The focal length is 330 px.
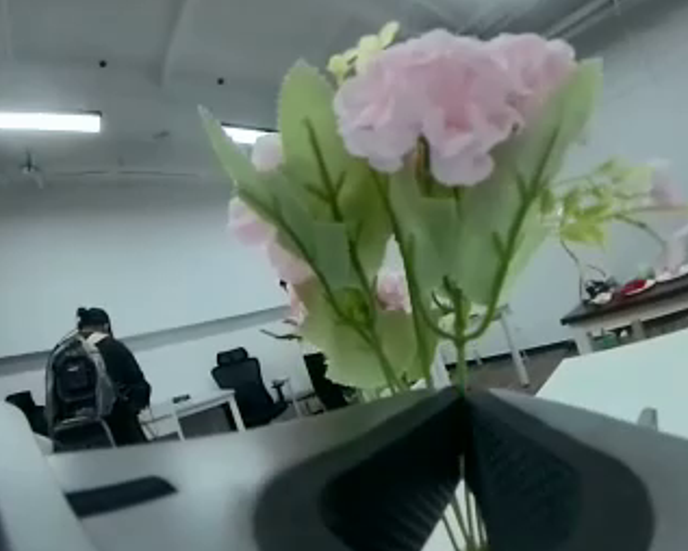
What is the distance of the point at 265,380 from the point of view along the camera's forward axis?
4112mm

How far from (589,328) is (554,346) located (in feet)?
7.972

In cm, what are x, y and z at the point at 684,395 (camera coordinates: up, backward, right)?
(-17.0, -24.6, 38.2)

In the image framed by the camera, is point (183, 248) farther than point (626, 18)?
Yes

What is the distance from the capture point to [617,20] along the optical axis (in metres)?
1.681

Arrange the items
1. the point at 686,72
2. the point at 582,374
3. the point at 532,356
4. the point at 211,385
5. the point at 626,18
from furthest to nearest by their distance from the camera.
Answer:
the point at 211,385
the point at 532,356
the point at 626,18
the point at 686,72
the point at 582,374

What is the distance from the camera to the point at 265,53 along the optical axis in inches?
104.48

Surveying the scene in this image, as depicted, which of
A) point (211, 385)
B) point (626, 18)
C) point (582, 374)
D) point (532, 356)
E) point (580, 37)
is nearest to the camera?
point (582, 374)

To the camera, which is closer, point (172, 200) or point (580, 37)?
point (580, 37)

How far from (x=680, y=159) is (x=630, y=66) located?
989 mm

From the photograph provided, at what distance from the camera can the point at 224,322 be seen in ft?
13.420

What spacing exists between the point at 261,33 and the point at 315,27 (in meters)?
0.459

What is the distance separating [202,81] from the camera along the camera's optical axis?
2.859 m

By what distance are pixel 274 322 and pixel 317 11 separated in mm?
3456

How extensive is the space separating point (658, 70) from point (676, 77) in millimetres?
169

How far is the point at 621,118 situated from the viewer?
6.242ft

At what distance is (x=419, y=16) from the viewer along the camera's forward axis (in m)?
2.304

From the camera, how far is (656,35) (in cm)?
143.9

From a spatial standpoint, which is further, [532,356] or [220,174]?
[220,174]

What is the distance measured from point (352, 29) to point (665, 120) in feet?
9.443

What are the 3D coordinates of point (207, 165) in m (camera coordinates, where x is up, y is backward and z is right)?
(1.310, -4.169, -1.786)

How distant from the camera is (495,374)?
3067 millimetres

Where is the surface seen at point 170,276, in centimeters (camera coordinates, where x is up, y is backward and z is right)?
(-5.0, -387.5, -198.8)
